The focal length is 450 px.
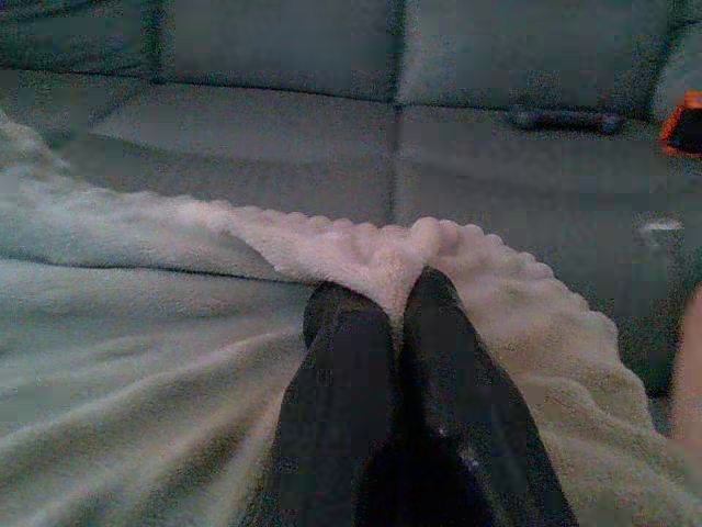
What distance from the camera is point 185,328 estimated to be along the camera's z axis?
104mm

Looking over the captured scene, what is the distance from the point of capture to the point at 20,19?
3.012 feet

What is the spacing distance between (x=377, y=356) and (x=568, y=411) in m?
0.049

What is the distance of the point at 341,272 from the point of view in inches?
3.59

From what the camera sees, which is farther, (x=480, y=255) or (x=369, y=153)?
(x=369, y=153)

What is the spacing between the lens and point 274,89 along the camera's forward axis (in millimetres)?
962

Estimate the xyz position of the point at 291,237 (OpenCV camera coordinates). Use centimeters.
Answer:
(-1.4, -0.5, 10.5)

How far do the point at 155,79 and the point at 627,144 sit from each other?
0.984 m

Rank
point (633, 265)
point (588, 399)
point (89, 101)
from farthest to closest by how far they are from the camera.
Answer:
point (89, 101) → point (633, 265) → point (588, 399)

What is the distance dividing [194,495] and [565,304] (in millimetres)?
104

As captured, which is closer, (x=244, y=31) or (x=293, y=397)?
(x=293, y=397)

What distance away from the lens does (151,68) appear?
98.2 cm

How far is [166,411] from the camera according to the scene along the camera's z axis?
82mm

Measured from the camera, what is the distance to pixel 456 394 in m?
0.061

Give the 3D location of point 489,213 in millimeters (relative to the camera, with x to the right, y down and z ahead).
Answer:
(194, -62, 630)

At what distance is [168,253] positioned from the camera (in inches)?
4.36

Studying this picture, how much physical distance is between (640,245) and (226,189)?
1.870 ft

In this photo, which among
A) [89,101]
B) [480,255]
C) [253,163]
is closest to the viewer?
[480,255]

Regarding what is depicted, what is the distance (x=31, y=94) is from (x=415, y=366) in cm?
107.2

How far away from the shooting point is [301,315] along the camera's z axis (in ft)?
0.343

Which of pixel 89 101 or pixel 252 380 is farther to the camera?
pixel 89 101

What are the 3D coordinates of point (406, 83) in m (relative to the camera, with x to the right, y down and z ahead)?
(0.116, -0.370, 0.952)

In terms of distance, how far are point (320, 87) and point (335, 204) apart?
445 mm
